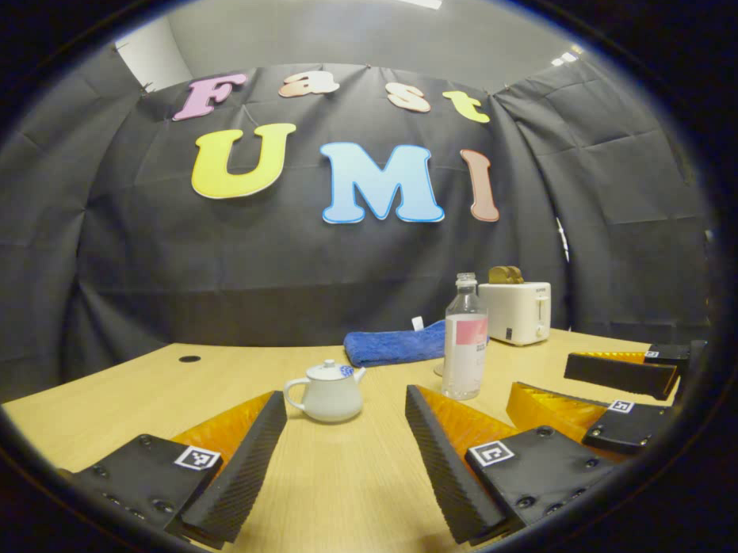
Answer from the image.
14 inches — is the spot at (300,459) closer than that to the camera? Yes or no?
yes
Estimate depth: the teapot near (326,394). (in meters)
0.284 meters
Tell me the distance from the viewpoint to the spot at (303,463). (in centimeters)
18.8 centimeters
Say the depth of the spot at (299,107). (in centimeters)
73.7 centimeters
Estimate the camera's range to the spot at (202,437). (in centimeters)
6.8 centimeters
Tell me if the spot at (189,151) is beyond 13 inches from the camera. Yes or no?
yes
